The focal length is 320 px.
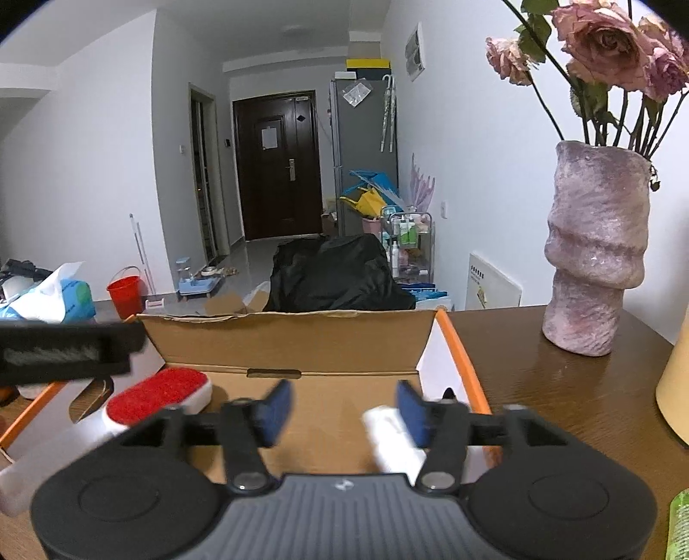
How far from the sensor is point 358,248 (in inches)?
53.21

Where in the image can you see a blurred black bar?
[65,349]

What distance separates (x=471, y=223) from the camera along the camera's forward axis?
4.113ft

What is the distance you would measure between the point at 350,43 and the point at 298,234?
2.73 metres

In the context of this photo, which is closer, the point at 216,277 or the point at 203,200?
the point at 216,277

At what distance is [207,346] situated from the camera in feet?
1.03

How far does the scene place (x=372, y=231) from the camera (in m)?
2.42

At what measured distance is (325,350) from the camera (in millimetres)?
303

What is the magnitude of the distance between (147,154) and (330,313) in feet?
8.53

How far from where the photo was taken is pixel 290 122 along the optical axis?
3.81 meters

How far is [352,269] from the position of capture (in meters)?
1.34

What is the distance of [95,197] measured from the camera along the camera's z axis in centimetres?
201.1

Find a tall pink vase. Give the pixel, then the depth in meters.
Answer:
(594, 254), 0.252 meters

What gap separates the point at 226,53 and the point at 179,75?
1.25 m

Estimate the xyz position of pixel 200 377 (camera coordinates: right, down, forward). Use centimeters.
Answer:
(-13.3, 6.1, 26.9)

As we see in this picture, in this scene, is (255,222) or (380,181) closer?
(380,181)

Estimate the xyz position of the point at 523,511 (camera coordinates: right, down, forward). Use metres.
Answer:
(0.032, 0.036, 0.042)

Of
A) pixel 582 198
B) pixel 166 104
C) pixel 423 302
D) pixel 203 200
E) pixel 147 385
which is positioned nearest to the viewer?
pixel 147 385

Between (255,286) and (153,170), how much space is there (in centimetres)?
135.0
